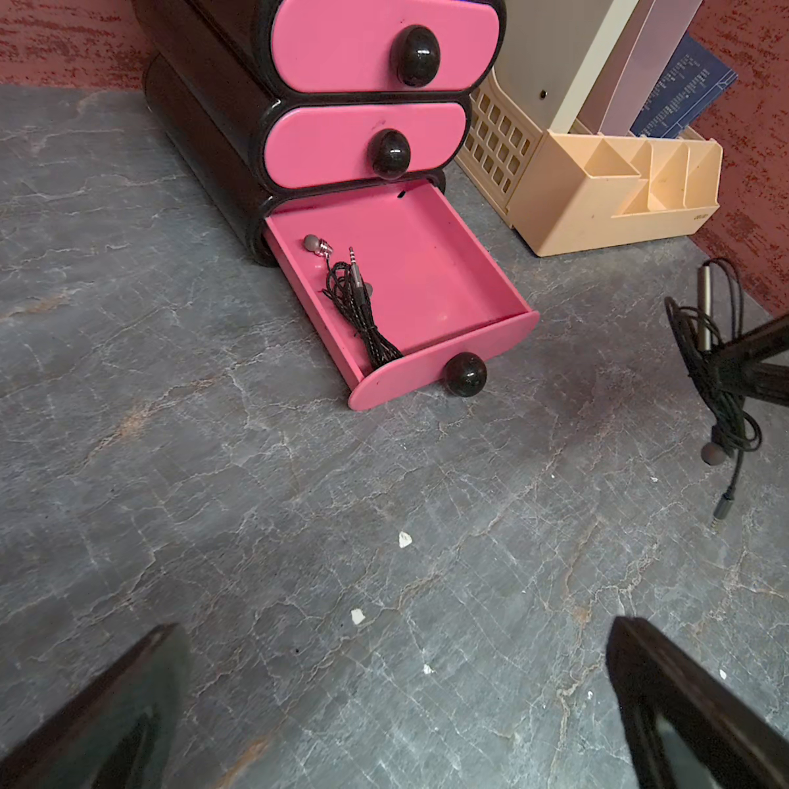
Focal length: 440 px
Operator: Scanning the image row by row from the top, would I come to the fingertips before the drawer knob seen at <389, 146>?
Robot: no
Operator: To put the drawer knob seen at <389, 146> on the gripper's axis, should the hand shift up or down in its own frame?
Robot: up
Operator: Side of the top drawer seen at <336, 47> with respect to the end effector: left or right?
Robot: left
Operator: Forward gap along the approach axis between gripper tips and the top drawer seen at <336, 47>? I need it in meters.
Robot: 0.245 meters
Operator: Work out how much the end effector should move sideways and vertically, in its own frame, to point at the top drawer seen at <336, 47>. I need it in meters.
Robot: left 0.036 meters and up 0.137 meters
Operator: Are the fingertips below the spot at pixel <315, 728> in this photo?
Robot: no
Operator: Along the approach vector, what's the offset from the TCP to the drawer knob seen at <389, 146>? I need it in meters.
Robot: 0.283 meters
